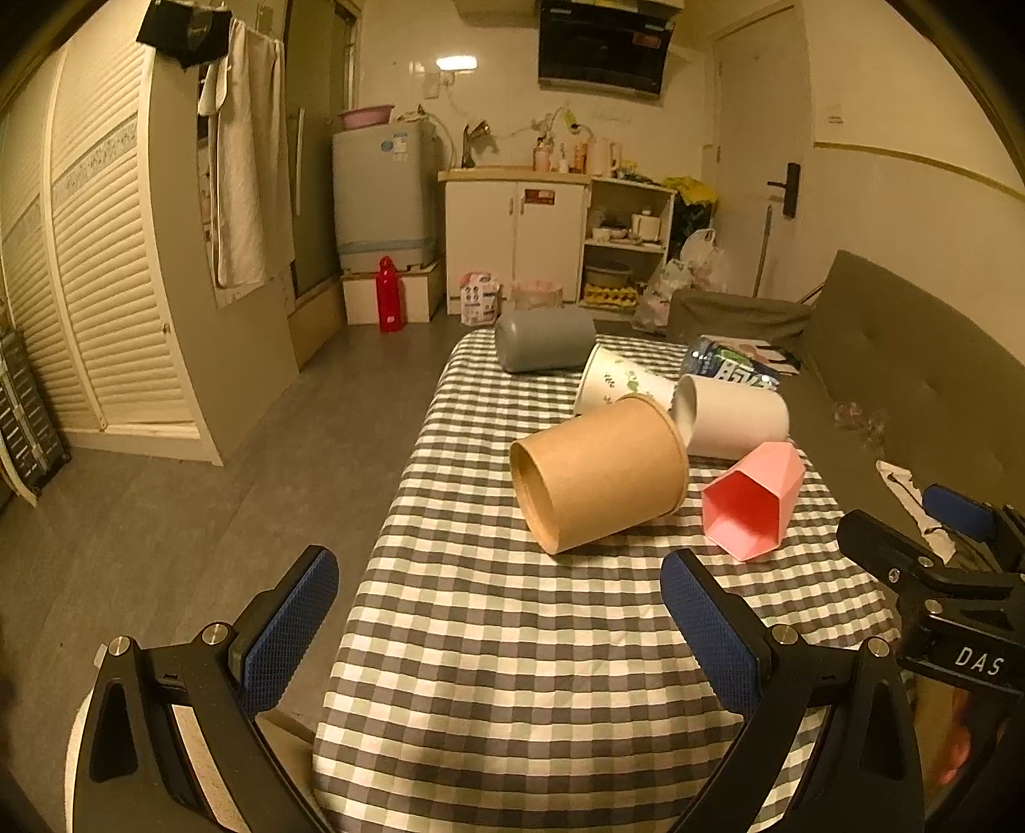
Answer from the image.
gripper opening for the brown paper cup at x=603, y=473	7 cm
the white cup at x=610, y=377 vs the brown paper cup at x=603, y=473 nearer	The brown paper cup
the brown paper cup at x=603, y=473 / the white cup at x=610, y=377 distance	14 cm
